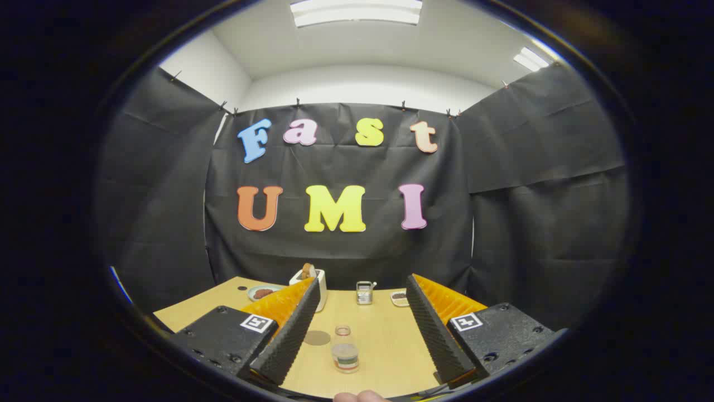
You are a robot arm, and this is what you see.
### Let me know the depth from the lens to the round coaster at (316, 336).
0.455 m

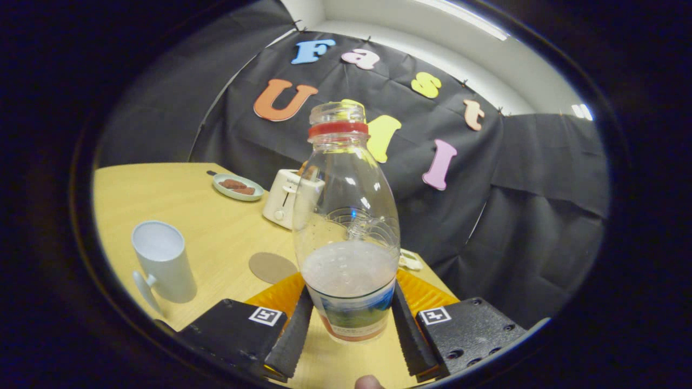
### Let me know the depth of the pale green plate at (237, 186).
0.587 m

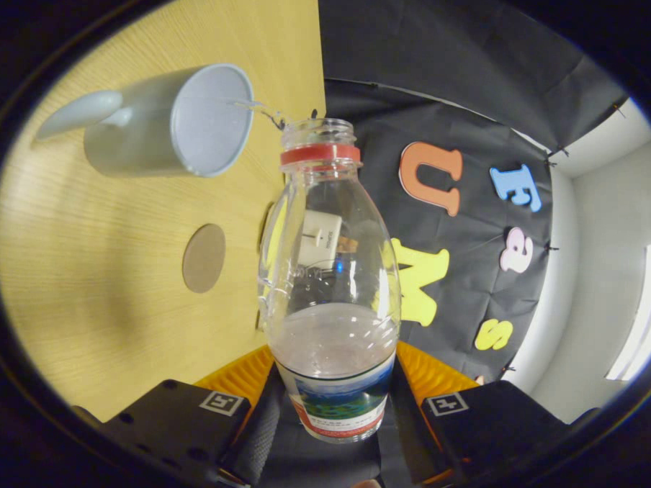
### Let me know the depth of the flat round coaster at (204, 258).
0.336 m

